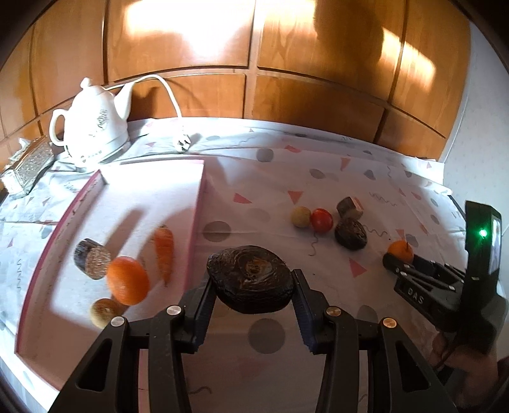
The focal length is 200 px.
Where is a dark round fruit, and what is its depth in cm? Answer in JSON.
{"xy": [253, 281], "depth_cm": 9.2}
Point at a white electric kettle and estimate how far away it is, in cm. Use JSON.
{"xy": [105, 131], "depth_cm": 26.7}
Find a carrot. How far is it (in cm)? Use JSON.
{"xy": [163, 237], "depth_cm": 17.1}
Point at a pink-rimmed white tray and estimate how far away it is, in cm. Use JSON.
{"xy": [122, 202], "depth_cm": 22.5}
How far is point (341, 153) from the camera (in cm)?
40.3
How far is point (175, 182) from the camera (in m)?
0.262
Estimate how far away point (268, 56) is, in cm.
31.8
